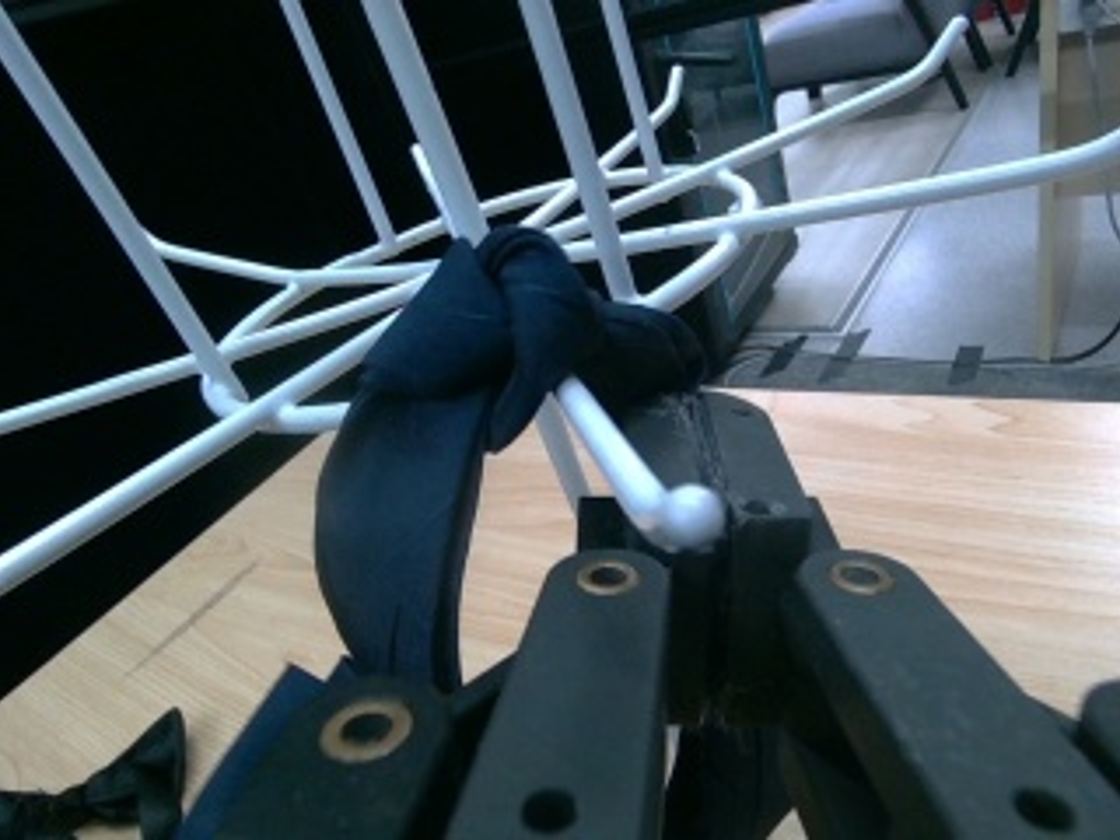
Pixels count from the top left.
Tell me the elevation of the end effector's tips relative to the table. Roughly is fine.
~18 cm

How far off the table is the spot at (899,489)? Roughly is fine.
~0 cm

